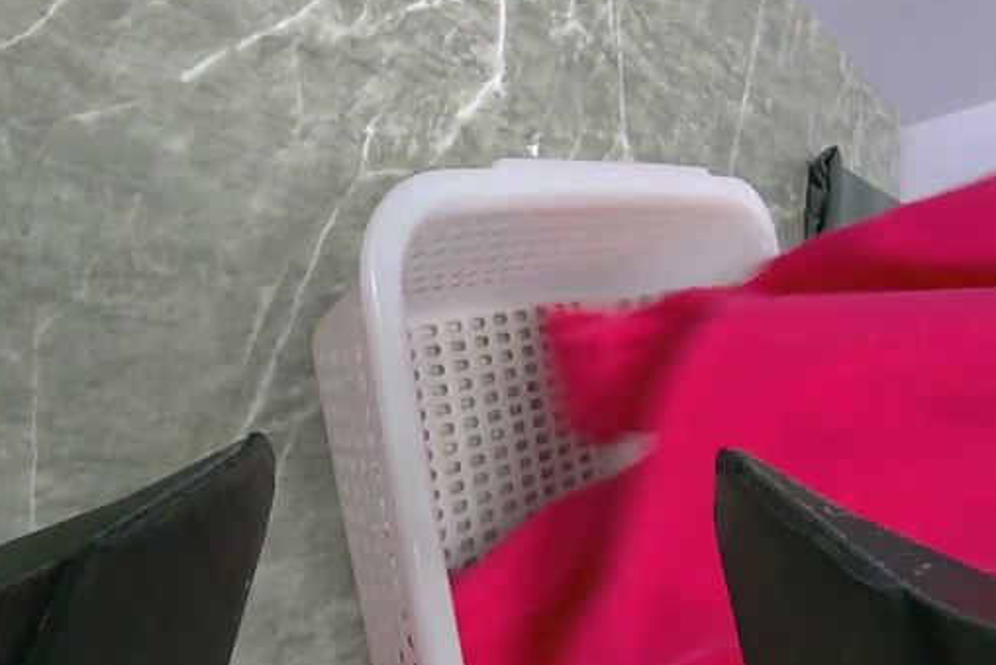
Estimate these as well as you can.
In the direction the fingers point, how far is the white basket at <451, 442> ahead of the jaws? Use a full sentence. Counting only the direction the gripper points, the white basket at <451, 442> is ahead of the jaw tips by 13.0 cm.
Estimate the left/right move needed to align the gripper with the white basket at <451, 442>. Use a full sentence. The off-center distance of the white basket at <451, 442> from the gripper centerline is 2.9 cm left.
would 6 cm of forward travel leave the gripper short of the red fabric at <940, 363>
(yes/no) yes
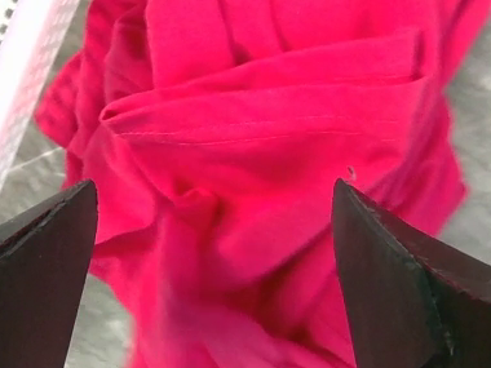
In the direction the fingers point, how far is the red fabric at <278, 36> ahead of the jaws? Use a full sentence. Counting only the direction the gripper points, the red fabric at <278, 36> is ahead of the jaw tips by 7.7 cm.
Estimate the left/right move needed to align the gripper with the red fabric at <278, 36>. Use a full sentence. The off-center distance of the red fabric at <278, 36> from the gripper centerline is 2.4 cm right.
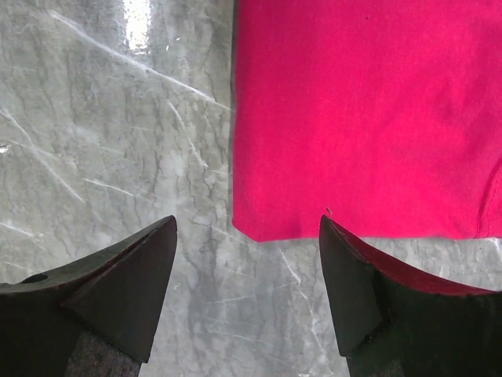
In the direction the fingers point, how far is the red cloth at <369, 118> ahead of the jaws? Use a full sentence. Counting only the direction the gripper points, the red cloth at <369, 118> is ahead of the jaw tips by 7.2 cm.
Estimate the left/right move needed to align the gripper with the red cloth at <369, 118>. Use a full sentence. The off-center distance of the red cloth at <369, 118> from the gripper centerline is 7.3 cm right.
